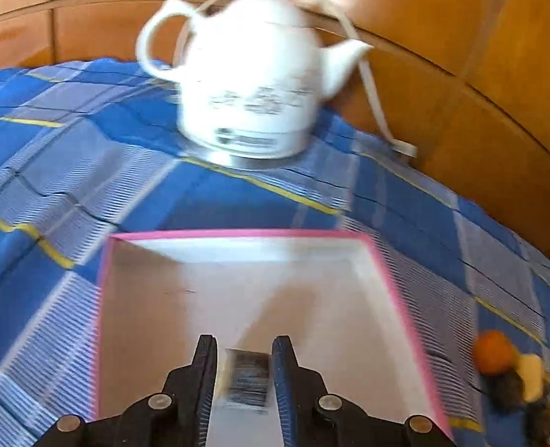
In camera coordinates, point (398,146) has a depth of 42 cm.
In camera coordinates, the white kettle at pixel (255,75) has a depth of 24 cm.
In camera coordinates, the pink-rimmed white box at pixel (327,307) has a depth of 20 cm.
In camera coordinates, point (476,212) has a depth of 40 cm.
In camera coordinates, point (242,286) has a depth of 20 cm.
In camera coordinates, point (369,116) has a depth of 43 cm.
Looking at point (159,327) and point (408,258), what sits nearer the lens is point (159,327).
